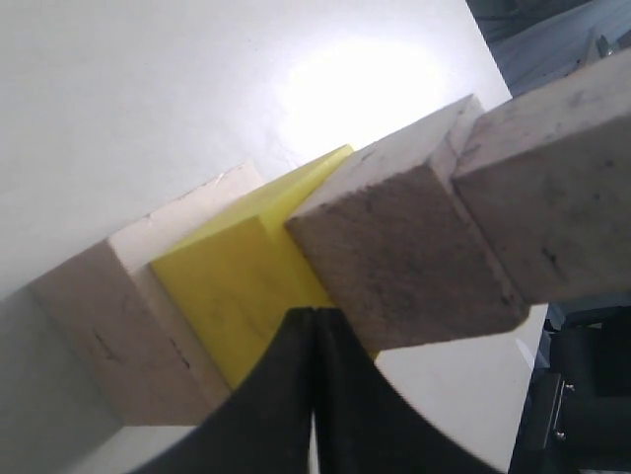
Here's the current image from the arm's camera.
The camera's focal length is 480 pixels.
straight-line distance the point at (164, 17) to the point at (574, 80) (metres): 0.275
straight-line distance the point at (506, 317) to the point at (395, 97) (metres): 0.434
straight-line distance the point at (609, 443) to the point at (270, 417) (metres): 0.525
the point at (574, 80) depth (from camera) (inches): 4.8
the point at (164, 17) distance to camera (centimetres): 32.1
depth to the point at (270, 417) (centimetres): 7.2
